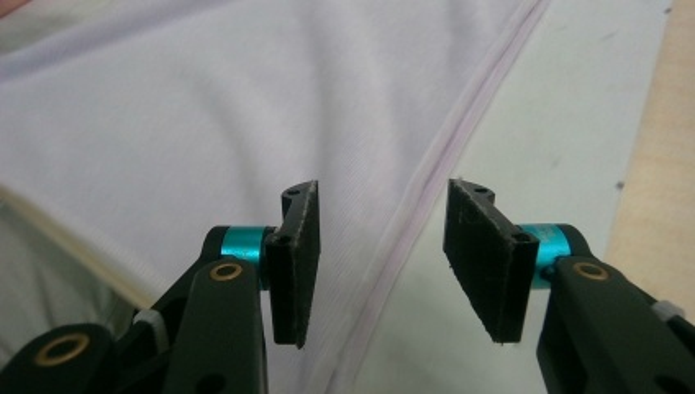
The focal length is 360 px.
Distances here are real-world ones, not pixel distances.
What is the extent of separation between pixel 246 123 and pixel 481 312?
0.550ft

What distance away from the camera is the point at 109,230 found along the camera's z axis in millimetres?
180

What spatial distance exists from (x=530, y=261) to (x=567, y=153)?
11.0 centimetres

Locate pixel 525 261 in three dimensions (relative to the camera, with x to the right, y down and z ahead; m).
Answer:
(0.035, 0.013, 0.069)

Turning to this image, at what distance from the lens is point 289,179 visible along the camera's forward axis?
0.579ft

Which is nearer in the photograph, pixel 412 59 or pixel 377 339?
pixel 377 339

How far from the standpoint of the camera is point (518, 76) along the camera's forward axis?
18.6 cm

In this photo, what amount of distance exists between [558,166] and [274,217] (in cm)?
12.7

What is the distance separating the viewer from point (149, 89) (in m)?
0.246

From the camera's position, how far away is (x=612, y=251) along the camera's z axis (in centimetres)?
13.6

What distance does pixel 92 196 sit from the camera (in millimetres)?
197

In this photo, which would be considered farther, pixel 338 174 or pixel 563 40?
pixel 563 40

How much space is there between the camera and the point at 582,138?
0.517 feet

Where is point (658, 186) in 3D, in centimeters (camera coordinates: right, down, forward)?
(13.2, -0.4, 15.0)

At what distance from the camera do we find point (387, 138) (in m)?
0.179

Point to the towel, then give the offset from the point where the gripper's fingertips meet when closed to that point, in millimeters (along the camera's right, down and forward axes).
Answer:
[204, 123], offset (-95, -50, 101)

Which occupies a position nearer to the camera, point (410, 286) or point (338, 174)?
point (410, 286)

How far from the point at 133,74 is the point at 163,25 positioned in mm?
64
